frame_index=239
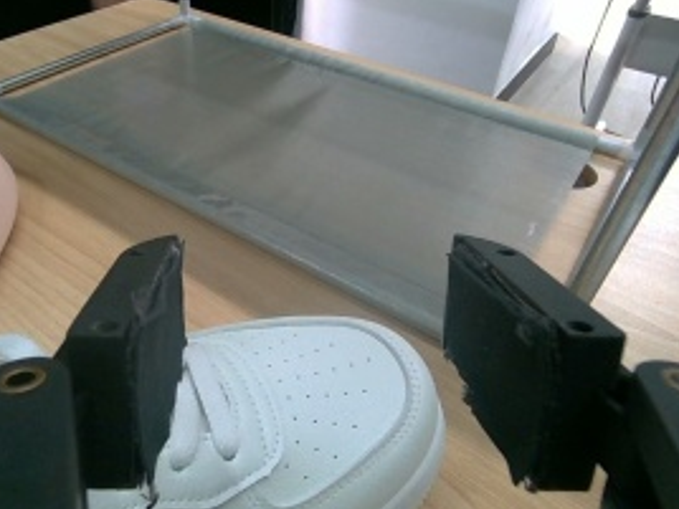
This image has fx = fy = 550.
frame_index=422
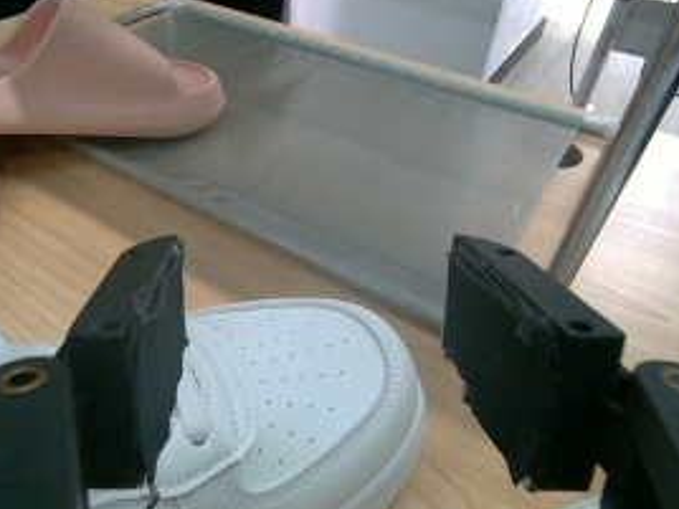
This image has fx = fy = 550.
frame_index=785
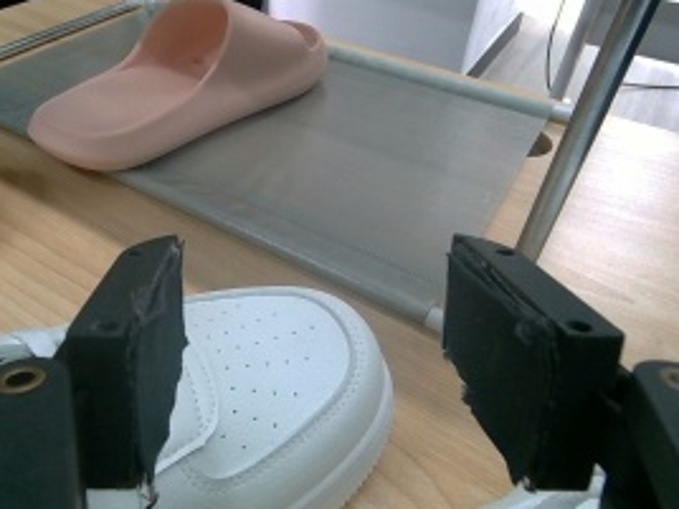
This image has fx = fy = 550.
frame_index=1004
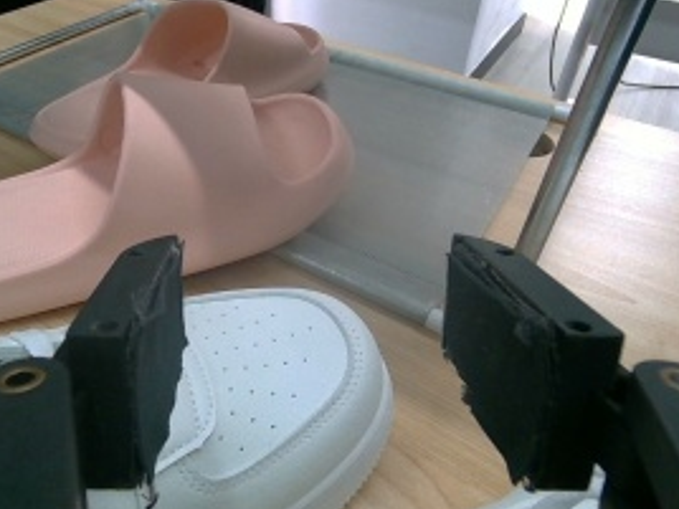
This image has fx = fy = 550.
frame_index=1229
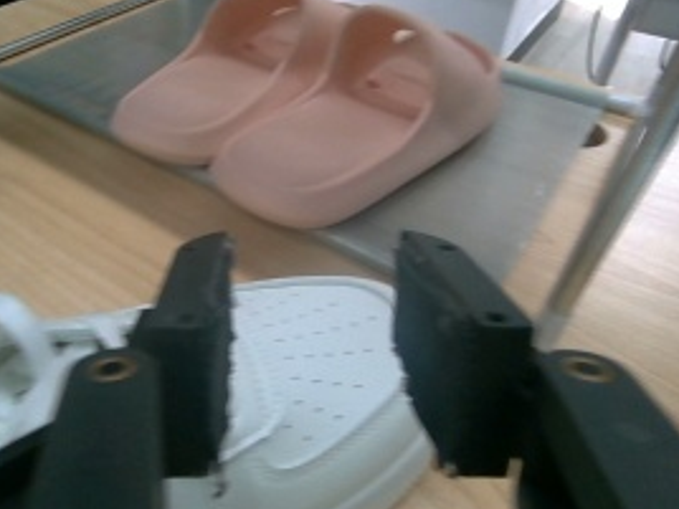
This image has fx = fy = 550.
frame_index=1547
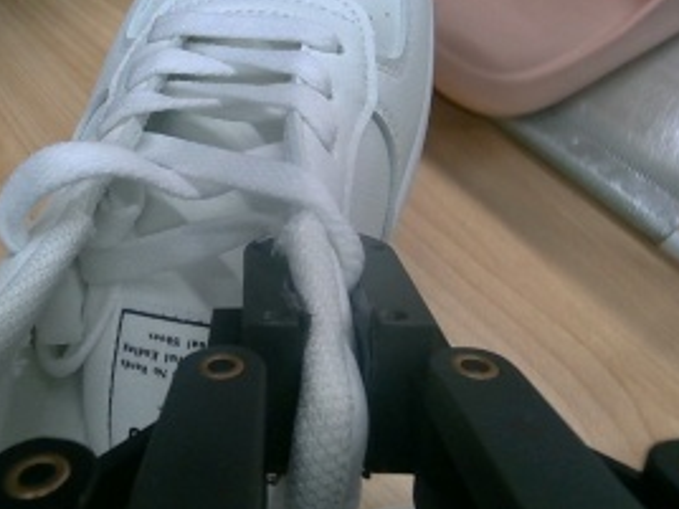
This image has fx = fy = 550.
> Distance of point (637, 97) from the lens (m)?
0.319
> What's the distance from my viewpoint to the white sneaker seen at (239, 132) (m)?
0.143
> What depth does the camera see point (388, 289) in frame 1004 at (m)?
0.294
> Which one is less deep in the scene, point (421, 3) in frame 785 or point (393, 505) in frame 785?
point (393, 505) in frame 785
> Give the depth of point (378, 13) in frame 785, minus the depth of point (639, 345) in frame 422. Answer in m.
1.461
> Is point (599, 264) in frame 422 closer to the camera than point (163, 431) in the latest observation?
no
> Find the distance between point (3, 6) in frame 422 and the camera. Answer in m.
1.222
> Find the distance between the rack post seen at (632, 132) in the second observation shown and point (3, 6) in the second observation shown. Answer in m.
1.482
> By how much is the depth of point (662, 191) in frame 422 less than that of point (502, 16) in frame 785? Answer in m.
1.604
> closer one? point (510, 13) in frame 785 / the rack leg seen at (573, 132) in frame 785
rack leg seen at (573, 132) in frame 785
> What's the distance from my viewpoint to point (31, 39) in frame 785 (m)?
0.490
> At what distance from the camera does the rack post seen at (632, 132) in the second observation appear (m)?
0.192
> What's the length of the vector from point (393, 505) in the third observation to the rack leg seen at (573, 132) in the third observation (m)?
0.151
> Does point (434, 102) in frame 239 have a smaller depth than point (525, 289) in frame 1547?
no
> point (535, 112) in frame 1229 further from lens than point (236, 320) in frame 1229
yes
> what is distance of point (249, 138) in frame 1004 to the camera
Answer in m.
0.278
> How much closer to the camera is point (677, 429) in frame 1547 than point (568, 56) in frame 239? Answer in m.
2.016
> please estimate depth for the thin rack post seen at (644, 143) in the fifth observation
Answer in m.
0.199
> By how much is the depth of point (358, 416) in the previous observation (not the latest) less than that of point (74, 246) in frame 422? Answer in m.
0.127
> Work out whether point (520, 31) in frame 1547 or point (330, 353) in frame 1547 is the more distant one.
point (520, 31) in frame 1547
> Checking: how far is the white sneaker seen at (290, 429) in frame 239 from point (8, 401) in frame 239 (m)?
0.130
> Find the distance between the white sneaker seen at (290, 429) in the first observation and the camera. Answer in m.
0.180
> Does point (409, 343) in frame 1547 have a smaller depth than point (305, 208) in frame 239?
yes
